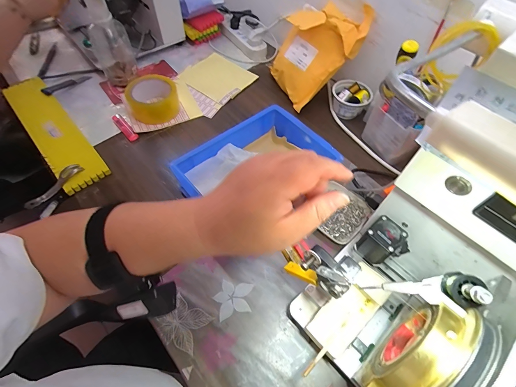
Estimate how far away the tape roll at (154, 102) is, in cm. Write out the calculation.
Edges: (123, 99), (178, 99)
Actual size ≈ 12.3 cm
Size in the image = 178 − 123 = 55 px
Focal length ≈ 280 px
Depth = focal length × actual size / size in the image = 280 × 12.3 / 55 = 62.6 cm
